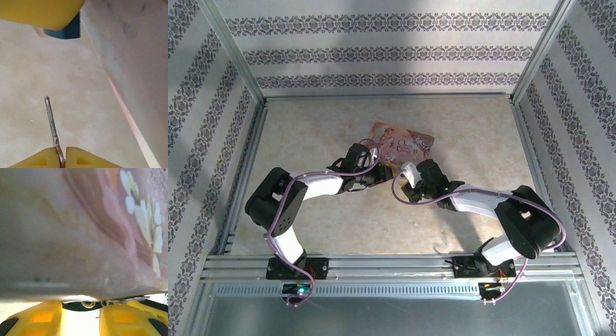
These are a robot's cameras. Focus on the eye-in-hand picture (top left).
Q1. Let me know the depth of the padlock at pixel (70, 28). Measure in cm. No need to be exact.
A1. 9 cm

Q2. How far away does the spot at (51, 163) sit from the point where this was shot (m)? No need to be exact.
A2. 0.08 m

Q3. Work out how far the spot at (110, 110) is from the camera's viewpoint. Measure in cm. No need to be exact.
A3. 14 cm

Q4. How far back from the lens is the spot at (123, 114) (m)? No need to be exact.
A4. 0.14 m

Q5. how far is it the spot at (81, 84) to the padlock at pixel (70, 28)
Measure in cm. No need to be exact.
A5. 6 cm

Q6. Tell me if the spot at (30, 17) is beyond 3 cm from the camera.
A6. yes

